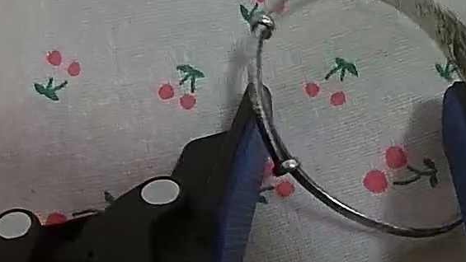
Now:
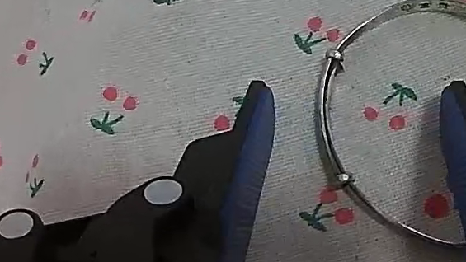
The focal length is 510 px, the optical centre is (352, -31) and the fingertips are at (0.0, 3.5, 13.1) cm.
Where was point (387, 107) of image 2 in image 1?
[328, 82]
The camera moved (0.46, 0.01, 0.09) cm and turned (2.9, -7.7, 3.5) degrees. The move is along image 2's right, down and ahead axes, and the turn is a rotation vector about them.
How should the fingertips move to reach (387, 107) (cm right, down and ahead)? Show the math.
In image 1: (328, 82)
Lens distortion: small
Corrected for the turn = (328, 82) rotated by (-2.9, 7.7, -3.5) degrees = (405, 109)
Shift in x = 405 − 387 = 18 px
Pixels from centre = 405 − 352 = 53 px
Depth = (focal length × move right − pixels from centre × move ahead) / shift = (510 × 0.46 − 53 × 0.09) / 18 = (234.6 − 4.77) / 18 = 229.83 / 18 = 12.8 cm
Right of the camera = (x − centre x) × depth / focal length = (387 − 352) × 12.8 / 510 = 0.9 cm
Down from the camera = (y − centre y) × depth / focal length = (107 − (-31)) × 12.8 / 510 = 3.5 cm
From the fingertips = (right, down, depth) − fingertips = (0.9, 3.5, 12.8) − (0.0, 3.5, 13.1) = (0.9, 0.0, -0.3) cm
Between the fingers? yes
